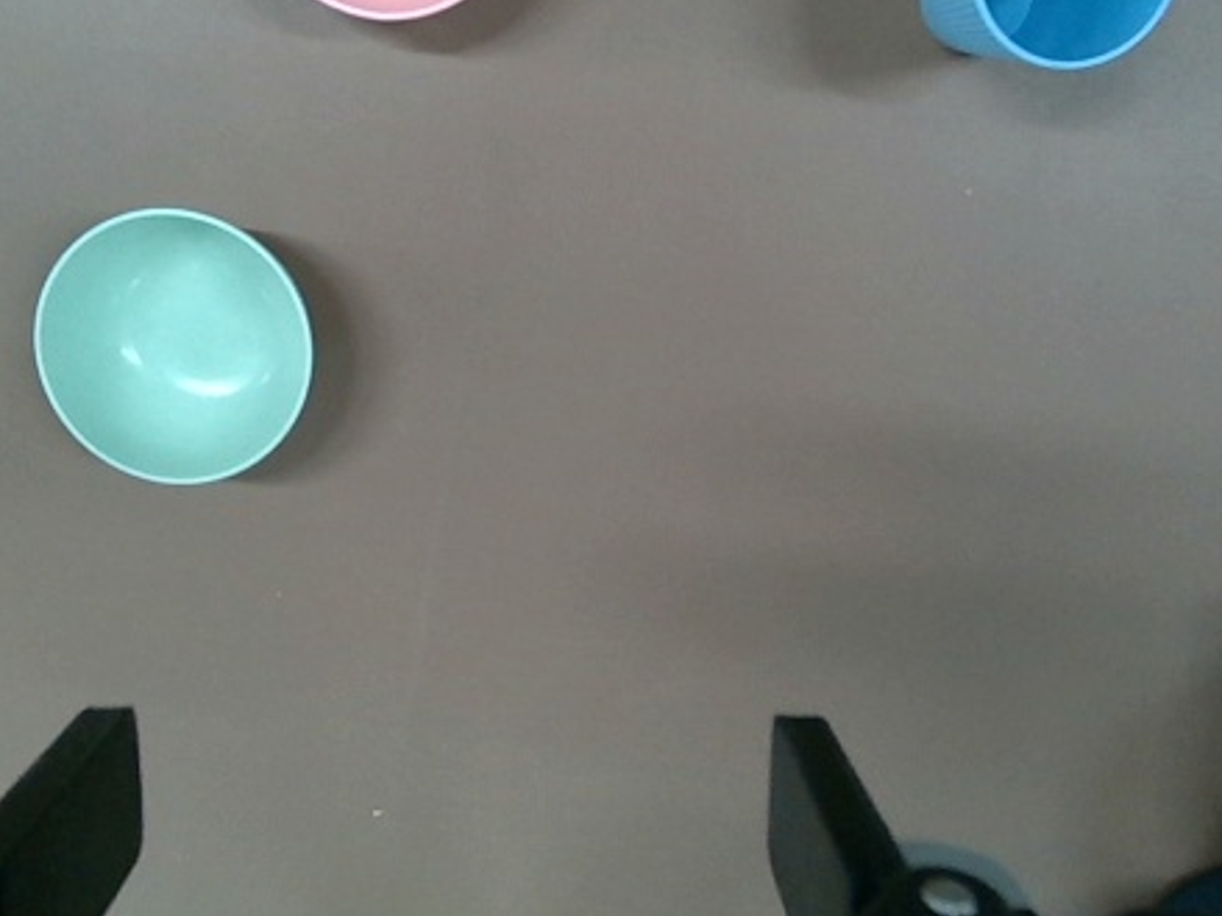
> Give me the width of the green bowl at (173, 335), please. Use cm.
approximately 13.1 cm
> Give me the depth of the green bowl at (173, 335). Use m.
approximately 0.565 m
